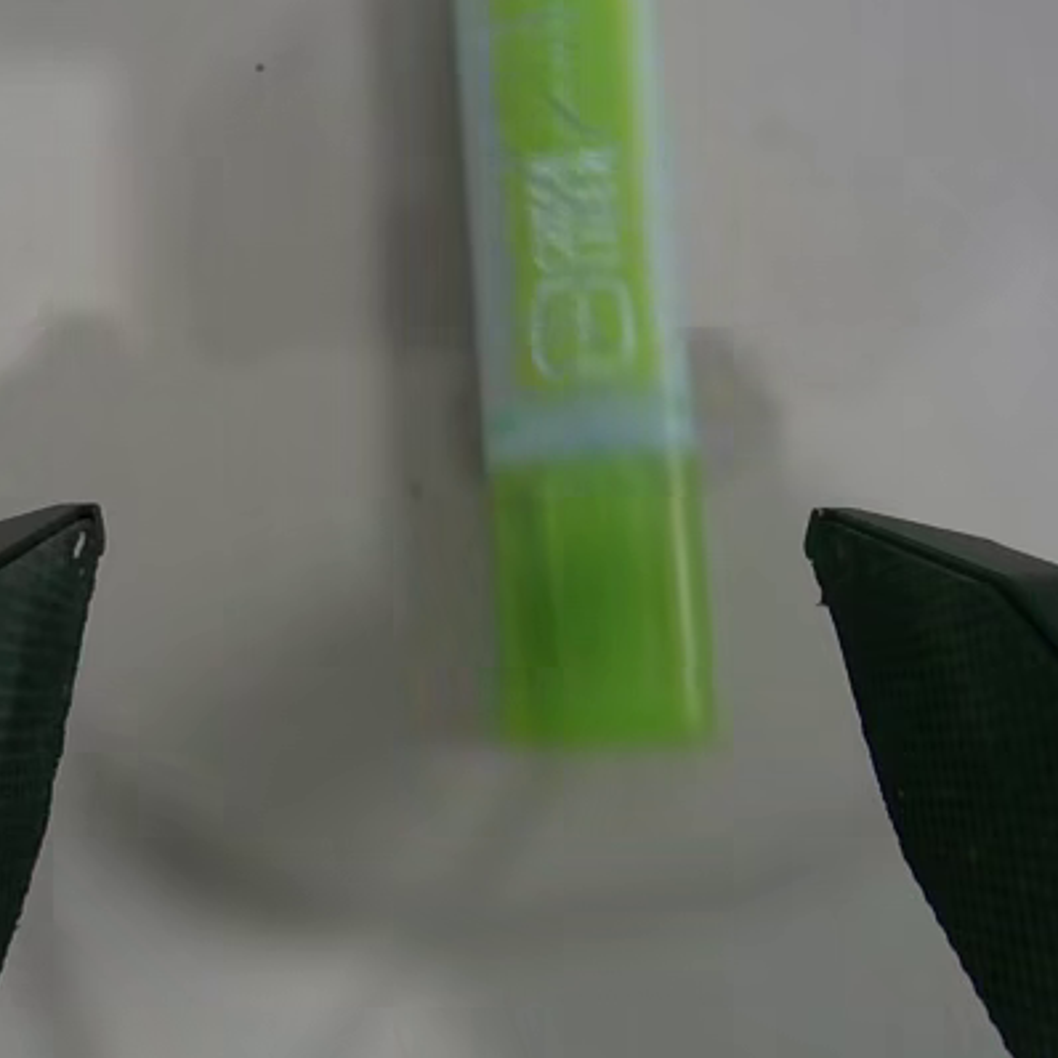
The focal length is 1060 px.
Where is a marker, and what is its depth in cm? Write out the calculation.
Location: (586, 455)
Opposite edges: (475, 312), (677, 299)
Span in pixels = √((677 − 475)² + (312 − 299)²) = 202 px
Real span ≈ 2.2 cm
Depth = focal length × real span ÷ span in pixels = 1060 × 2.2 ÷ 202 = 11.5 cm
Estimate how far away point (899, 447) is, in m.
0.118
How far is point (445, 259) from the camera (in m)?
0.127
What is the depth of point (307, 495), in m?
0.125
